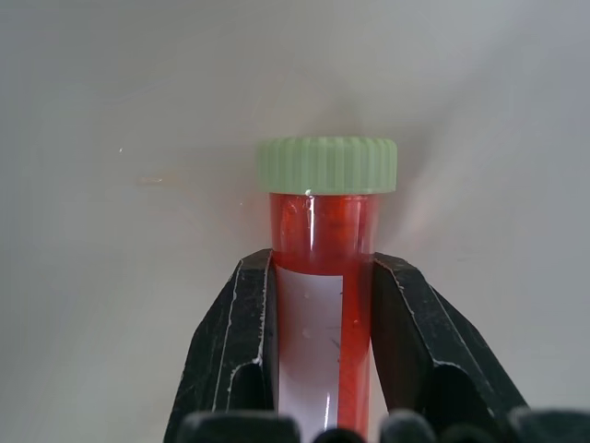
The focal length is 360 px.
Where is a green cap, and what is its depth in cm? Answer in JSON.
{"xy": [310, 165], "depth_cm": 7.7}
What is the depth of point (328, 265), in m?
0.081
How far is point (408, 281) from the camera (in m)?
0.076
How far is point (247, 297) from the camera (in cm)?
7.2
